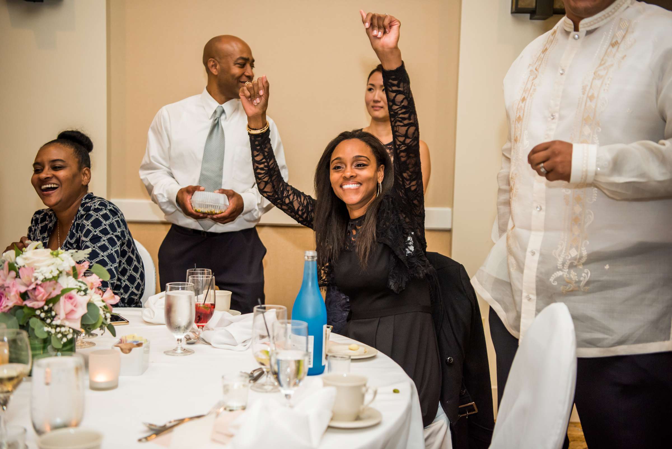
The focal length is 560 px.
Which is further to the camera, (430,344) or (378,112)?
(378,112)

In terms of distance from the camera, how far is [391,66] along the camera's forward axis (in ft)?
5.68

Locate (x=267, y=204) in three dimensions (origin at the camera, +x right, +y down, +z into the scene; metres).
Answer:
(-0.35, -0.10, 2.83)

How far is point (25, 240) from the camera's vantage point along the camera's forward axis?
213cm

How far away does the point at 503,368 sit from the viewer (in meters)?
1.61

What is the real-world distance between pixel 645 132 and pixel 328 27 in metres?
2.45

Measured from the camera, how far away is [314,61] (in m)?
3.45

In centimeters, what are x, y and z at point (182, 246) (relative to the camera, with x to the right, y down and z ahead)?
(-77, 11, 278)

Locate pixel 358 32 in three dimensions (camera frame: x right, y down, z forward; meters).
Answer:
(0.14, -1.19, 3.44)

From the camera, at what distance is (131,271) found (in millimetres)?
2152

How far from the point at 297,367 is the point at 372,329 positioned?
81 centimetres

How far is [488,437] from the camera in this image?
1890 millimetres

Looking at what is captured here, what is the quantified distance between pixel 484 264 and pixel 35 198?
2.84 metres

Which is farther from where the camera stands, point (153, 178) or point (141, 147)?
point (141, 147)

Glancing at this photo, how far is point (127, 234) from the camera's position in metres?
2.21

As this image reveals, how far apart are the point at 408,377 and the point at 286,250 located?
2.32m

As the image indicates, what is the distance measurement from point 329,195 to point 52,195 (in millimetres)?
1177

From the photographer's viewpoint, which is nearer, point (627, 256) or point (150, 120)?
point (627, 256)

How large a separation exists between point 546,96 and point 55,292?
4.25 ft

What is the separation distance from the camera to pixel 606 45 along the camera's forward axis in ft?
4.63

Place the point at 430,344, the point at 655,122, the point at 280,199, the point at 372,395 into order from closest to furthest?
1. the point at 372,395
2. the point at 655,122
3. the point at 430,344
4. the point at 280,199

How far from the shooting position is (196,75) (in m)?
3.45

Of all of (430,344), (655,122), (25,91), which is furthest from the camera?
(25,91)
